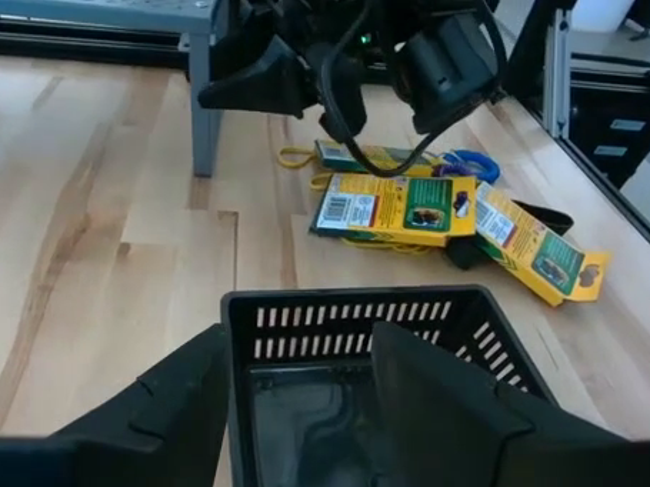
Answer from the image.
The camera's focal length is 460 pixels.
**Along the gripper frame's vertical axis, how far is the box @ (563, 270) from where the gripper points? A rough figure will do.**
70 millimetres down

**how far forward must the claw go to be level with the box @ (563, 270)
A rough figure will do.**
about 223 millimetres

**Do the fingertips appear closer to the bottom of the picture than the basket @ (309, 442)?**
no

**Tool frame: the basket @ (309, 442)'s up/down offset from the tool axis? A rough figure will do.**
121 millimetres down

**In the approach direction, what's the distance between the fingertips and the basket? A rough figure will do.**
about 102 millimetres

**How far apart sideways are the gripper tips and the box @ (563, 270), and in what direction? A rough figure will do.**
212 millimetres to the right

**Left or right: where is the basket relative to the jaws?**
right

